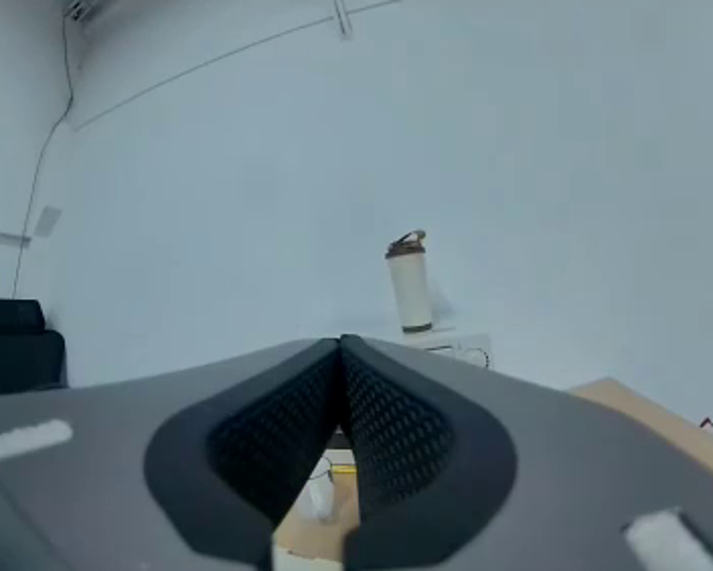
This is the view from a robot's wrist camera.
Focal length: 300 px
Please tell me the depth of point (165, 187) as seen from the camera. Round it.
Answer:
107 cm.
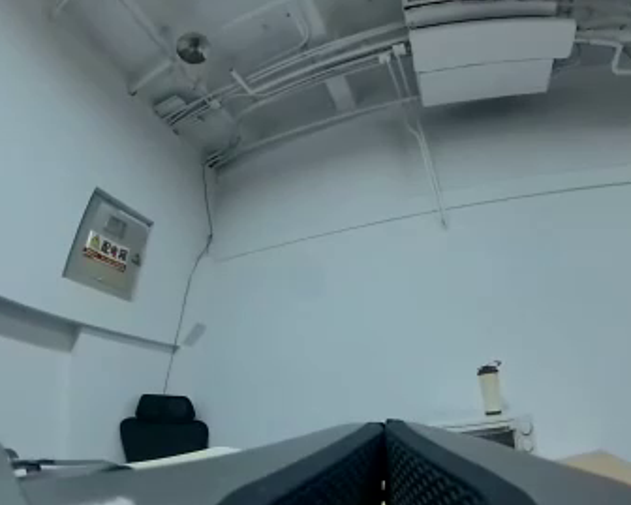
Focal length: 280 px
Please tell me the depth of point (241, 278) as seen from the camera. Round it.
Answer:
205 cm.
